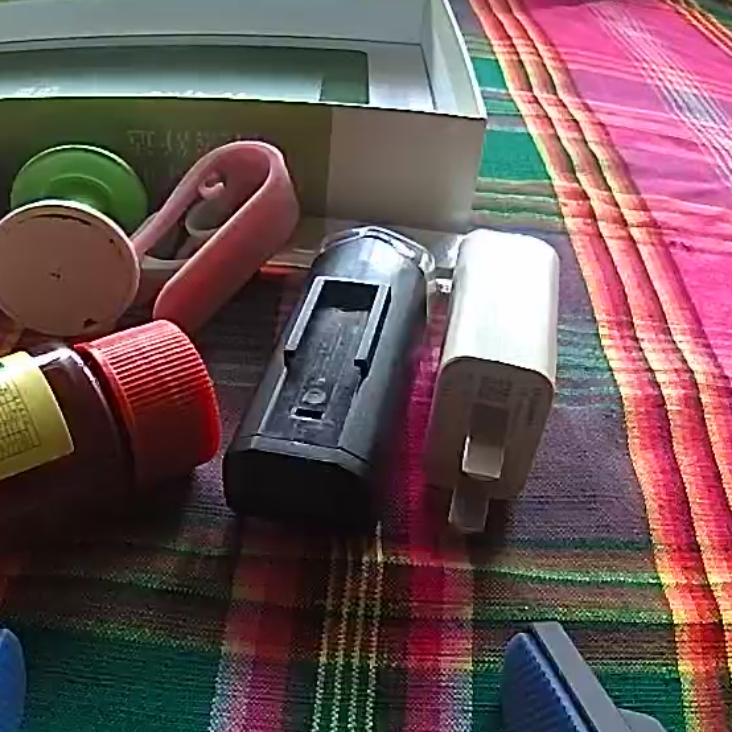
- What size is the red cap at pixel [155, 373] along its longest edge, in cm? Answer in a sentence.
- Lengthwise, the red cap at pixel [155, 373] comes in at around 2.6 cm.
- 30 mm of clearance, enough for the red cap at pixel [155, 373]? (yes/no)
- Yes.
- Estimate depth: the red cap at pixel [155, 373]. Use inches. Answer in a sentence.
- From where the picture was taken, the red cap at pixel [155, 373] is about 5.2 in away.
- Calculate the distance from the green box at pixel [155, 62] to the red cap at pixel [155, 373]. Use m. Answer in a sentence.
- The green box at pixel [155, 62] and the red cap at pixel [155, 373] are 0.205 m apart.
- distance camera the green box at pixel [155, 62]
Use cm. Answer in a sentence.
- The camera sees the green box at pixel [155, 62] at a depth of 28.8 cm.
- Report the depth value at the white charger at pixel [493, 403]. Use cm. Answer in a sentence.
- Along the camera's viewing axis, the white charger at pixel [493, 403] is 12.9 cm out.
